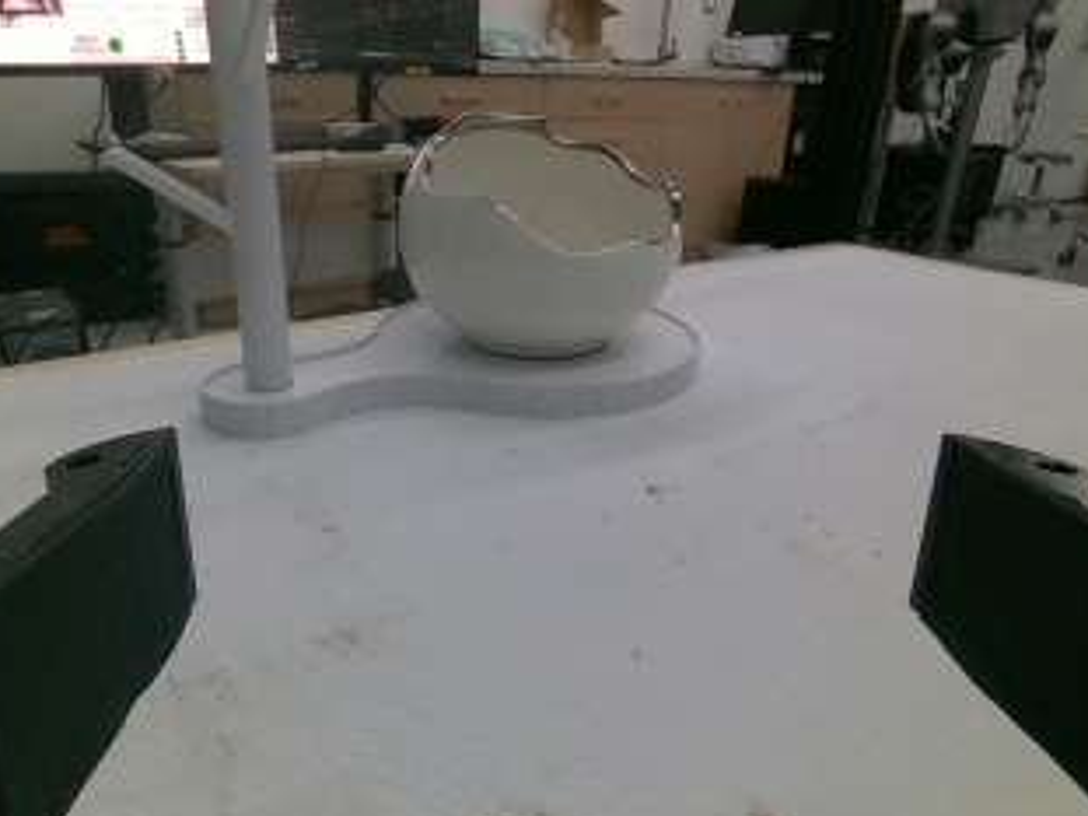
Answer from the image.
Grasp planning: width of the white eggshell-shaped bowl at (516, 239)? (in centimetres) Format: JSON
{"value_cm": 12.3}
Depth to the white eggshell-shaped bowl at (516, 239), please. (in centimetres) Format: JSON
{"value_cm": 31.5}
